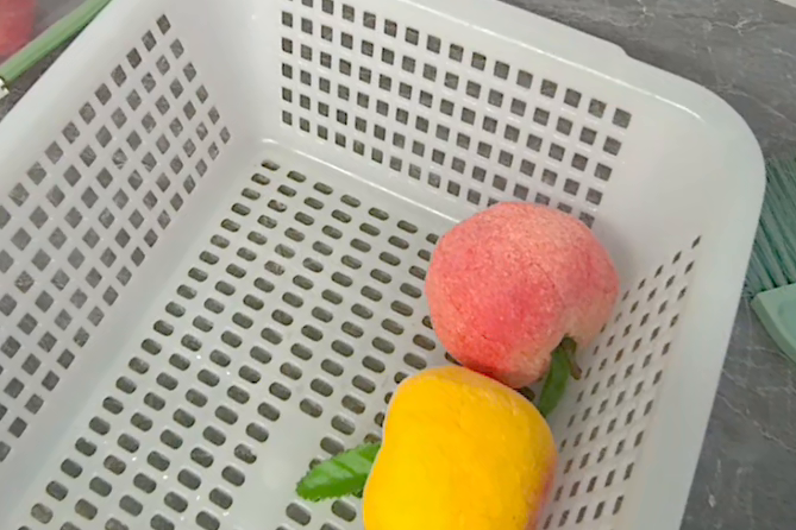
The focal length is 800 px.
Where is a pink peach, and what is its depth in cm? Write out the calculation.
Location: (521, 283)
Edge pixels: (442, 343), (591, 233)
Span in the image = √((591 − 442)² + (343 − 233)²) = 185 px
Real span ≈ 7.2 cm
Depth = focal length × real span / span in the image = 800 × 7.2 / 185 = 31.1 cm
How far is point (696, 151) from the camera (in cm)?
29.5
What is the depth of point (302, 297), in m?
0.38
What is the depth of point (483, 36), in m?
0.33
